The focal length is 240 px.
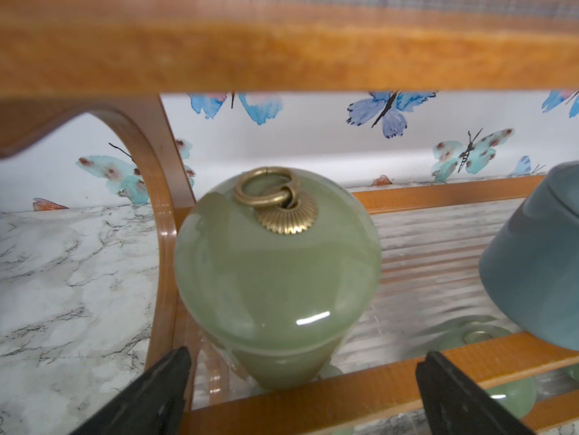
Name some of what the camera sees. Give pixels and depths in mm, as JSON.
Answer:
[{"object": "green tea canister", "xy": [277, 272], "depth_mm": 74}, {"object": "shelf", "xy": [289, 48], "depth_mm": 36}]

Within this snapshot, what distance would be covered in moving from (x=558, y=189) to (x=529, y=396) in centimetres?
15.8

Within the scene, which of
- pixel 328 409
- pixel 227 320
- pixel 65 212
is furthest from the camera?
pixel 65 212

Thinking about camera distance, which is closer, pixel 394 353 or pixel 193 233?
pixel 193 233

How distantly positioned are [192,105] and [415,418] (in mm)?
414

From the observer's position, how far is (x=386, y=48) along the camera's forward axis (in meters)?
0.038

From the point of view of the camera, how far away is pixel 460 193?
21.8 centimetres

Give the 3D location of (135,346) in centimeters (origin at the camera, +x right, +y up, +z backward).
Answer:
(-17.0, -13.3, -27.6)

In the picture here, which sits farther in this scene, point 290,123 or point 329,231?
point 290,123

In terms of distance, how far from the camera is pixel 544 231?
0.393 feet

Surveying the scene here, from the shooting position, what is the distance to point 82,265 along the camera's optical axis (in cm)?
33.3

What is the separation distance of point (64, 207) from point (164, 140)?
38.4cm

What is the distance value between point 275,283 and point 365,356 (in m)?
0.255

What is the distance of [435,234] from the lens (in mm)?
387

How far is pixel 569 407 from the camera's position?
229 millimetres

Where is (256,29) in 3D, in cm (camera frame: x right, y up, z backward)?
(-0.4, 2.4, -3.4)

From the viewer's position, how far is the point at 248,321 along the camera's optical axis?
0.234 feet

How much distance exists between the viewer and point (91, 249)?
1.146 feet
